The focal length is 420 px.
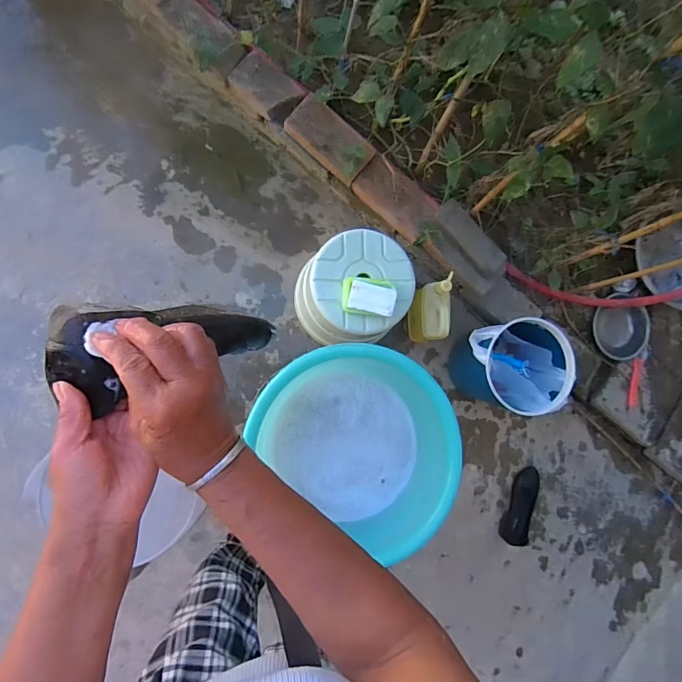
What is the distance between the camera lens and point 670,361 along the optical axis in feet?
4.357

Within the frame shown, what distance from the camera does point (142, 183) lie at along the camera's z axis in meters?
1.163

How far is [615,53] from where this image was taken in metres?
0.661

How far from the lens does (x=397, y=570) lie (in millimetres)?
1186

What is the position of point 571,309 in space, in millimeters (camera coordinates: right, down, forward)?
(704, -95, 1273)

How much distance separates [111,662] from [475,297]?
133.1 centimetres

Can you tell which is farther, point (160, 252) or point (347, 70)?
point (160, 252)

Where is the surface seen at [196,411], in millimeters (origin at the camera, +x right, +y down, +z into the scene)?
(-104, 51, 300)

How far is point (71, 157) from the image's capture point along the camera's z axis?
1.144 meters

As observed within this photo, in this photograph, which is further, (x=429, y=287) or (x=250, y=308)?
(x=250, y=308)

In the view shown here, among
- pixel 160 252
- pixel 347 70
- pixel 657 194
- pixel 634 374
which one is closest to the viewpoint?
pixel 657 194

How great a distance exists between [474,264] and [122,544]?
103.7cm

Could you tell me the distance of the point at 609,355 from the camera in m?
1.285

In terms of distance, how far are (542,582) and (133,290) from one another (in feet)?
4.781

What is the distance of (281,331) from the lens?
118.9cm

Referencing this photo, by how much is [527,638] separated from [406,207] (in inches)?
50.93

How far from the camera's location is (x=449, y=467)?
67.5 centimetres

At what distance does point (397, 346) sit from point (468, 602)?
2.533 feet

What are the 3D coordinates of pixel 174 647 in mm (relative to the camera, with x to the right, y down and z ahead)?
(-219, 404, 549)

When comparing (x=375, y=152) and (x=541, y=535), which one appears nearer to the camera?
(x=375, y=152)

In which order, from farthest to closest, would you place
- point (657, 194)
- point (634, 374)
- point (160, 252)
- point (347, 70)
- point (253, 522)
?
1. point (634, 374)
2. point (160, 252)
3. point (347, 70)
4. point (657, 194)
5. point (253, 522)

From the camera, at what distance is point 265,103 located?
3.624 feet

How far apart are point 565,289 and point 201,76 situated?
121.8cm
